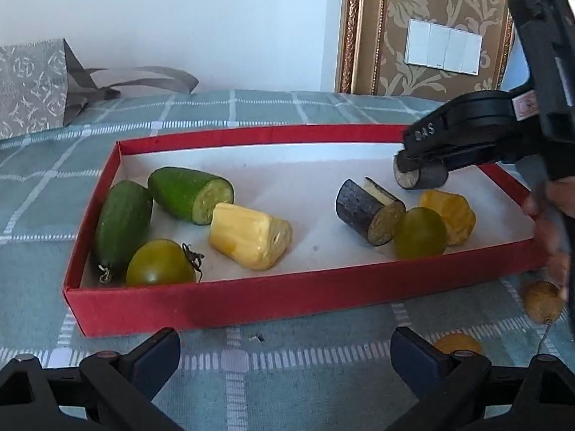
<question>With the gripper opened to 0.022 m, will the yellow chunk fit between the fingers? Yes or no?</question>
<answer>no</answer>
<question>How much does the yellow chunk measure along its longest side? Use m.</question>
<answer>approximately 0.05 m</answer>
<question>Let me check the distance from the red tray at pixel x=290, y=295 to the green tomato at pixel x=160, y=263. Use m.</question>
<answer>approximately 0.06 m</answer>
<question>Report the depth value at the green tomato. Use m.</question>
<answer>approximately 0.17 m</answer>
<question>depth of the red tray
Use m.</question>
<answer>approximately 0.18 m</answer>
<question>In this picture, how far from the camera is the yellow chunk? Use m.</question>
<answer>approximately 0.20 m</answer>
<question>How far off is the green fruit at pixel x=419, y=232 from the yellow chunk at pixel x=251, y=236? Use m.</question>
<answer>approximately 0.10 m</answer>
